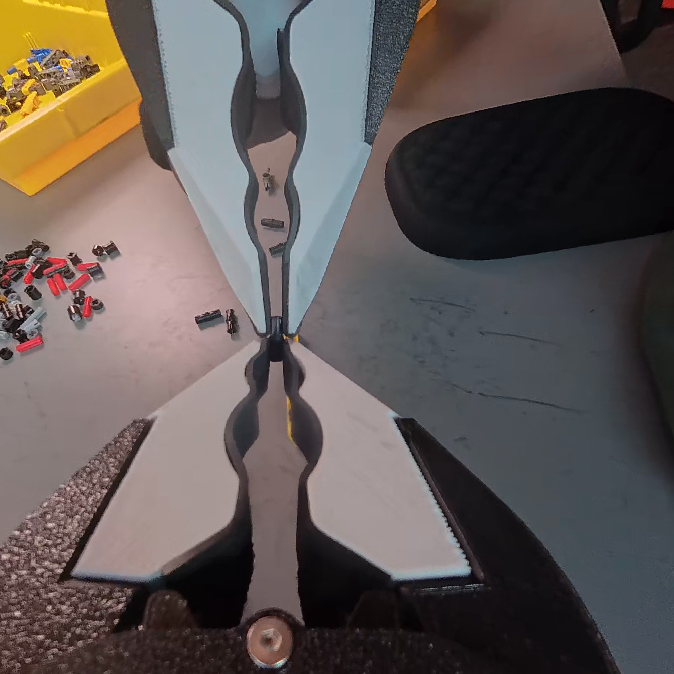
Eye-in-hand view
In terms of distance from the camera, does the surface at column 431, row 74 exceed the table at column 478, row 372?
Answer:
Yes
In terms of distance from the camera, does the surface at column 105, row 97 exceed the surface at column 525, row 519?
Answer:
Yes
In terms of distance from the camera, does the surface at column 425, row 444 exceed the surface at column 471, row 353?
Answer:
No
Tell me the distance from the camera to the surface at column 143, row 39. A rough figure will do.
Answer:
123 mm
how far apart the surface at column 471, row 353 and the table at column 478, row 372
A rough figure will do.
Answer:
12 mm
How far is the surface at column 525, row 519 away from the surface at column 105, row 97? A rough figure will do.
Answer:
418 mm
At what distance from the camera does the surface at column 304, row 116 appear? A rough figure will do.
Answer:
132 mm
